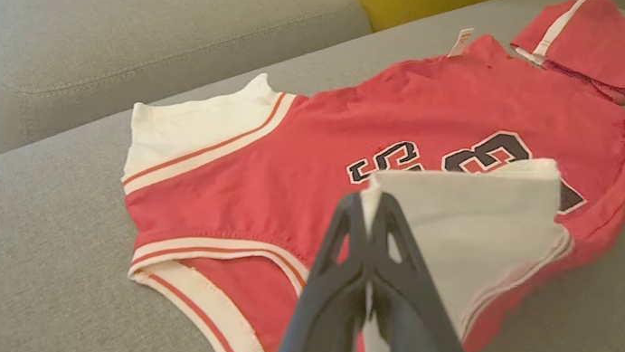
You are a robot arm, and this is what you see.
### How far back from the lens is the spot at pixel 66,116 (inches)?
21.4

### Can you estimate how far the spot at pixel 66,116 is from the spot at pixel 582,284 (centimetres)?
55.4

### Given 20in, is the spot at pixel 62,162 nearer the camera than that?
yes

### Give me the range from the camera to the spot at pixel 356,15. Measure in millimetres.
751

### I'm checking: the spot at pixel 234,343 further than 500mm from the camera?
no

